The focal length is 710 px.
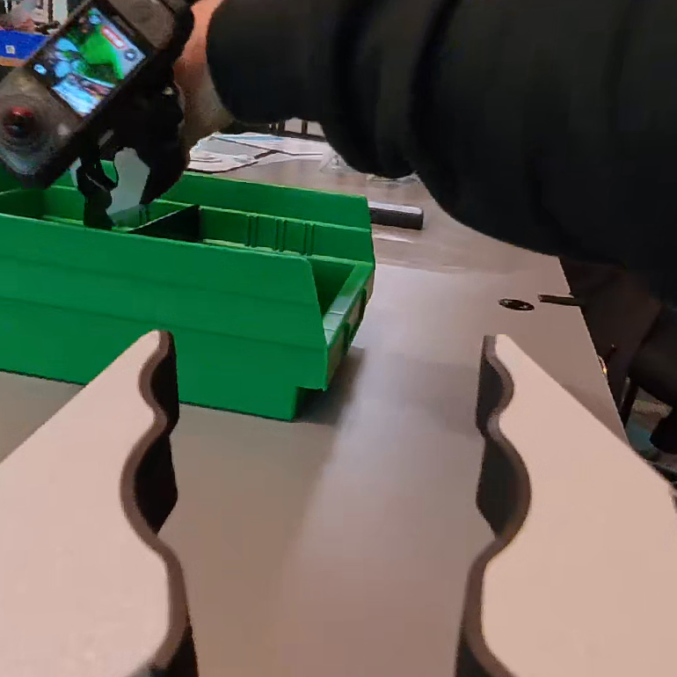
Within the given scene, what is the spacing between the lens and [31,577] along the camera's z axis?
3.04 inches

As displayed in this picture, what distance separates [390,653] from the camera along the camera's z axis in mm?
253

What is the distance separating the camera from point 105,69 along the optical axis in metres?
0.357

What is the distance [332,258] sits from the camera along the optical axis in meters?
0.580

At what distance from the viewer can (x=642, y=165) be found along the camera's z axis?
30.6cm
